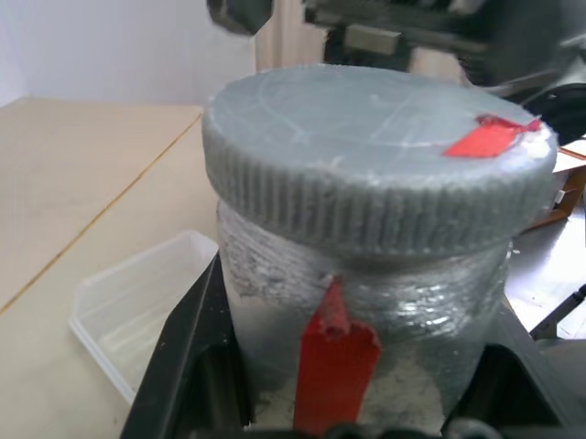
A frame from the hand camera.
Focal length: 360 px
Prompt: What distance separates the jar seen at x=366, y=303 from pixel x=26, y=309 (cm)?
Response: About 28.2 centimetres apart.

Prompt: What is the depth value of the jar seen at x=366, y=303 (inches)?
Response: It's roughly 2.2 inches from the lens.

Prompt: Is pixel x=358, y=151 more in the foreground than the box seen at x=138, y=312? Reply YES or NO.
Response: YES.

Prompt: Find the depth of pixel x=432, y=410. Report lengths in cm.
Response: It's 6.1 centimetres away.

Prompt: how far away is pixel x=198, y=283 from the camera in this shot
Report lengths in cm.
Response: It's about 7.3 centimetres away.

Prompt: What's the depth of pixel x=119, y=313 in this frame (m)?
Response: Estimated at 0.246 metres.

